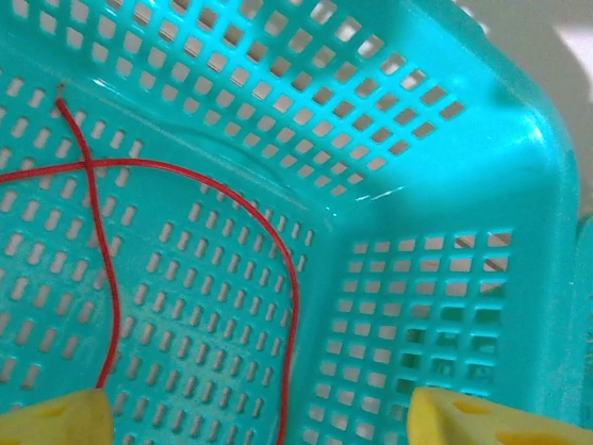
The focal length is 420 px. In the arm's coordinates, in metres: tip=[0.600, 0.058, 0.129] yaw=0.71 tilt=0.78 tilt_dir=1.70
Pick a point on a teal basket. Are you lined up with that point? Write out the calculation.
Teal basket: pixel (409, 164)
Where the gripper would land if lowered vertically: (150, 373)
Gap right in the picture ≈ 0.097 m
Gap up in the picture ≈ 0.090 m
Picture right, in the arm's axes = (cos(yaw), sin(yaw)) = (cos(0.71), sin(0.71)) = (0.758, 0.652)
Picture up, in the arm's axes = (-sin(yaw), cos(yaw)) = (-0.652, 0.758)
Move = gap right · picture right + gap up · picture up = 0.097 · (0.758, 0.652) + 0.090 · (-0.652, 0.758) = (0.015, 0.131) m
New position = tip + move = (0.600, 0.058) + (0.015, 0.131) = (0.615, 0.189) m
Length of the move = √(0.015² + 0.131²) = 0.132 m
Lined up (within 0.02 m)? 0.132 ≥ 0.02, so no
